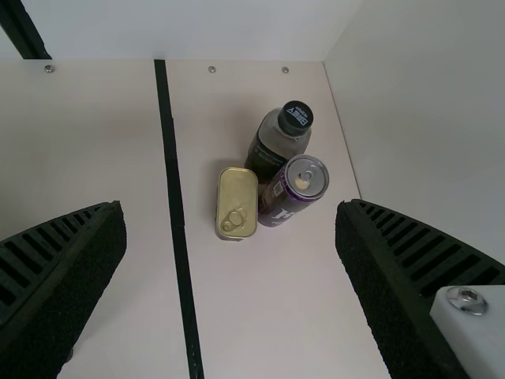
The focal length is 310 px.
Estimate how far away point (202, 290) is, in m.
0.431
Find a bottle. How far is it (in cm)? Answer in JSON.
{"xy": [282, 134], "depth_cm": 37.6}
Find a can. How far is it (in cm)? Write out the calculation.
Position in the image: (301, 183)
Edge pixels: (274, 176), (306, 207)
Apparent size = √((306 − 274)² + (207 − 176)²) = 45 px
True size ≈ 5.2 cm
Distance = focal length × true size / apparent size = 310 × 5.2 / 45 = 35.8 cm
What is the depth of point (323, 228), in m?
0.505
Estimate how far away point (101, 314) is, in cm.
39.3
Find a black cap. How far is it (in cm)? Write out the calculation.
Position in the image: (295, 118)
Edge pixels: (288, 133), (303, 103)
Apparent size = √((303 − 288)² + (133 − 103)²) = 34 px
True size ≈ 4.1 cm
Distance = focal length × true size / apparent size = 310 × 4.1 / 34 = 37.4 cm
